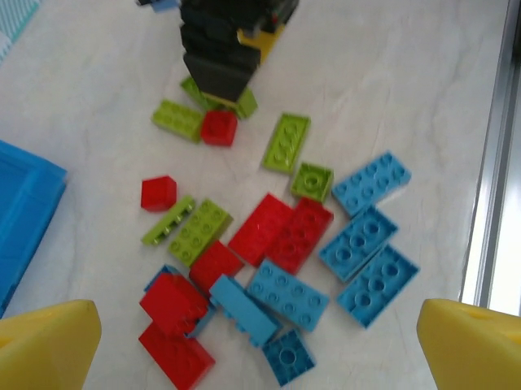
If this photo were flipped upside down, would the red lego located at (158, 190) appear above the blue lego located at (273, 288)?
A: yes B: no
B
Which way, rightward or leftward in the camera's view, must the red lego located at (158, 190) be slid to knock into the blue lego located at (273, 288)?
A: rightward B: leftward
A
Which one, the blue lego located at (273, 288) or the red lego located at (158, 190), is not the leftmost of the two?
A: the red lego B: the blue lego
B
